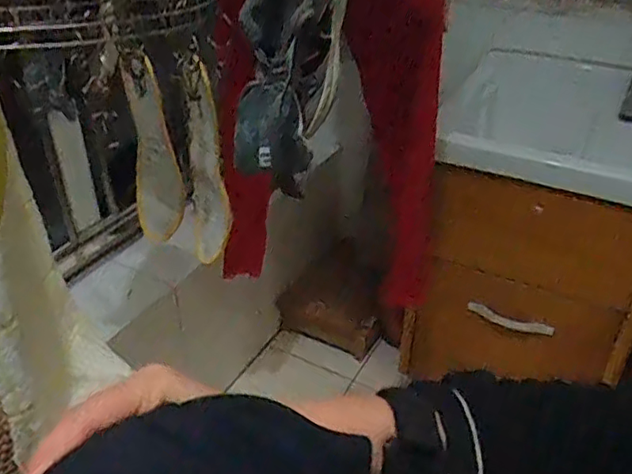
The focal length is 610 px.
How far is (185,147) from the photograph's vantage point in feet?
2.439

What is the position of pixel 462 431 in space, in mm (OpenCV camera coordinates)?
(75, 100, 311)

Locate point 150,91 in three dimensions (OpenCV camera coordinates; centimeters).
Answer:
(-19.7, -17.3, 72.0)

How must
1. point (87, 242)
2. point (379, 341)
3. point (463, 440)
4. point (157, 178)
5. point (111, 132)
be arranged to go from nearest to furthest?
point (463, 440)
point (157, 178)
point (111, 132)
point (87, 242)
point (379, 341)

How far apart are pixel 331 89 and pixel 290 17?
10.0 cm

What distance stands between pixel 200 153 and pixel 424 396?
0.486 meters

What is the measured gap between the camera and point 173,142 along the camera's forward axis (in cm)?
75.0

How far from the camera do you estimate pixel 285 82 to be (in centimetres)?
60.0

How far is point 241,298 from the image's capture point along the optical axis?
1574 millimetres

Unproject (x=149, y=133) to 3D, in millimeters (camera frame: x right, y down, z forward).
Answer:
(-211, -131, 768)

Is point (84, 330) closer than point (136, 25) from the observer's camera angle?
No

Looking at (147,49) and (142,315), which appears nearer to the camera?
(147,49)

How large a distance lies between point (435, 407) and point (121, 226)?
4.039ft

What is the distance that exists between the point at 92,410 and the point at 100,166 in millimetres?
1167

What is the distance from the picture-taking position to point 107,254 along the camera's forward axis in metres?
1.476

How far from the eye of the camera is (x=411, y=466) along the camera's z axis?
1.017 ft

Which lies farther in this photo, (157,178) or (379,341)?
(379,341)

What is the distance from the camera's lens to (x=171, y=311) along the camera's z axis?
1.385 metres

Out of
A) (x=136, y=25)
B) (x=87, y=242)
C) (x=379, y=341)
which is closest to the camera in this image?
(x=136, y=25)

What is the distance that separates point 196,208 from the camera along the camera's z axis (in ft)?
2.646

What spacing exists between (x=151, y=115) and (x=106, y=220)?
0.744 metres

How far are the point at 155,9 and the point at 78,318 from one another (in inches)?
16.89

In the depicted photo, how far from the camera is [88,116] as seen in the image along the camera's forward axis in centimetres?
127.2
